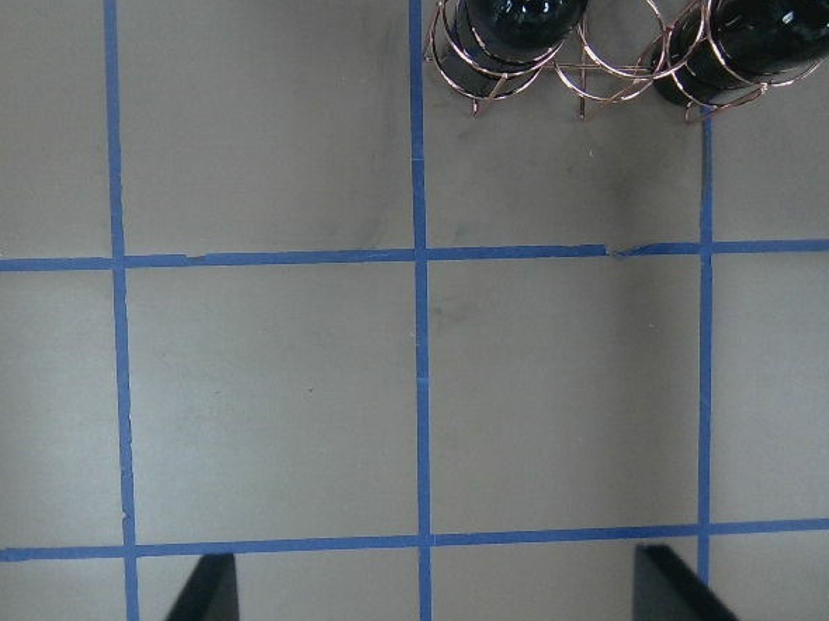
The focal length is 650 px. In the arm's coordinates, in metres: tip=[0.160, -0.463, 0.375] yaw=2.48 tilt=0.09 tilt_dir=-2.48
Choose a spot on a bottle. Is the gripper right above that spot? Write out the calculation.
Bottle: at (767, 28)
Spot straight below the gripper: (389, 392)
Gap right in the picture: about 0.220 m
Gap up in the picture: about 0.227 m
Picture right, in the arm's axes = (cos(yaw), sin(yaw)) = (cos(2.48), sin(2.48)) = (-0.789, 0.614)
Picture up, in the arm's axes = (-sin(yaw), cos(yaw)) = (-0.614, -0.789)
Move = gap right * picture right + gap up * picture up = 0.220 * (-0.789, 0.614) + 0.227 * (-0.614, -0.789) = (-0.313, -0.044) m
Goal = tip + move = (0.160, -0.463) + (-0.313, -0.044) = (-0.153, -0.507) m
Length of the move = sqrt((-0.313)^2 + (-0.044)^2) = 0.316 m
Lined up (within 0.02 m)? 0.316 >= 0.02, so no
